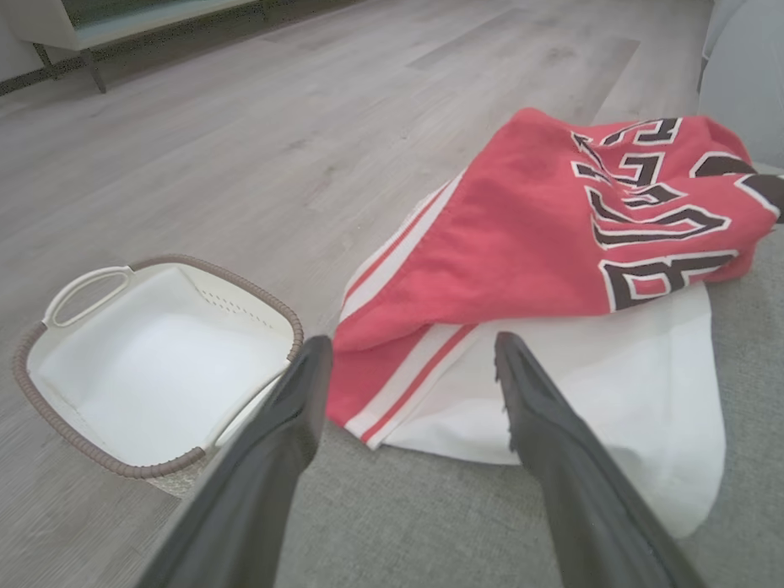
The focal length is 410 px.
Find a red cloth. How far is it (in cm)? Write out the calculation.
Position in the image: (592, 215)
Opposite edges: (497, 132), (578, 315)
Size in the image = sqrt((578 - 497)**2 + (315 - 132)**2) = 200 px
Physical size ~ 8.4 cm
Depth = focal length * physical size / size in the image = 410 * 8.4 / 200 = 17.2 cm
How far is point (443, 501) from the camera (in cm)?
14.7
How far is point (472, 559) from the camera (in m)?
0.134
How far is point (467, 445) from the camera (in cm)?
15.1
